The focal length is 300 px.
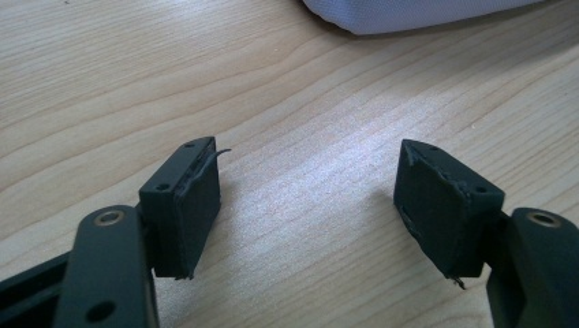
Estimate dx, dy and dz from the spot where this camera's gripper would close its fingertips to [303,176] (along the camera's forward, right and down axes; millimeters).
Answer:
(4, 1, 9)

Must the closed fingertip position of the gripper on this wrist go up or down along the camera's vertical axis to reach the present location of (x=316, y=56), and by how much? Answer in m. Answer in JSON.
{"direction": "up", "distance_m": 0.046}

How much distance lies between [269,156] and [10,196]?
0.092 m

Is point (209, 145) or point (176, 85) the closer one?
point (209, 145)

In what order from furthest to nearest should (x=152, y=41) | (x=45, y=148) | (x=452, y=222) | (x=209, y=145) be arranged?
(x=152, y=41) > (x=45, y=148) > (x=209, y=145) > (x=452, y=222)

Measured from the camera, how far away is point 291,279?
96mm

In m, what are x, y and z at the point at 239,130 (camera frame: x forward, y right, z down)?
(0.119, -0.020, -0.014)

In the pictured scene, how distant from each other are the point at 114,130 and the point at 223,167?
0.047 meters

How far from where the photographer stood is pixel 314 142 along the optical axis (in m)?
0.118

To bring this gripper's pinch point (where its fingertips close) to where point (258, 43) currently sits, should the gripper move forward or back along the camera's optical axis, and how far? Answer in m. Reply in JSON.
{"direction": "forward", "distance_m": 0.034}

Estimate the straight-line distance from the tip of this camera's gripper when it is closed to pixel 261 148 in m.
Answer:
0.018

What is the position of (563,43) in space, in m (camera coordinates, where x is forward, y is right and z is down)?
(0.151, 0.140, -0.062)

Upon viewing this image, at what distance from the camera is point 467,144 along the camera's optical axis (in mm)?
121

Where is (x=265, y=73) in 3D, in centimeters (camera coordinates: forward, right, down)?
(13.3, -1.1, -4.1)

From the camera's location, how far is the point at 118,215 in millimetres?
66

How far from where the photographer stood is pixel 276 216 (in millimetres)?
104

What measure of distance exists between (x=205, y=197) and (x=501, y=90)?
0.138 metres

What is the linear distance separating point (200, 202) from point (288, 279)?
4.0 centimetres

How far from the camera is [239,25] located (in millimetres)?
147

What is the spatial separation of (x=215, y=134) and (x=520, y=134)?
5.02 inches

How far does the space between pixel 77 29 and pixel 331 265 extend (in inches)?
6.21

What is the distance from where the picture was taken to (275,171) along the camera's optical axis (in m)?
0.112

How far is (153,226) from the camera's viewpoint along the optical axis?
0.222ft

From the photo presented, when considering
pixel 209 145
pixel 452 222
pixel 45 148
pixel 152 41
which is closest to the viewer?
pixel 452 222

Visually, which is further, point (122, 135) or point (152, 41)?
point (152, 41)

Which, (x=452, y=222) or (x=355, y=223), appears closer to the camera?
(x=452, y=222)

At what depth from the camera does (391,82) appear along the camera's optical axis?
0.439ft
